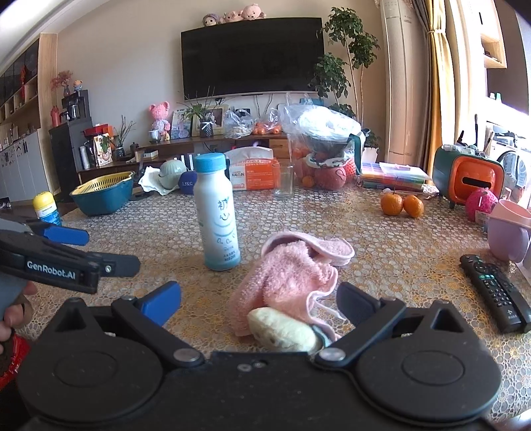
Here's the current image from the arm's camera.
- I want to know how far the white bottle is from the camera. [cm]
- around 29.3cm
- In the real world, how wide is the white bottle? [cm]
- around 4.7cm
- What distance separates the pink towel seen at (x=286, y=280) from the camera? [cm]
- around 22.9cm
- How far apart, point to point, are the pink towel seen at (x=286, y=280) and the television seen at (x=269, y=54)? [cm]
- around 200.2cm
- How far off is the television from whoever took this picture? [cm]
- around 163.7cm
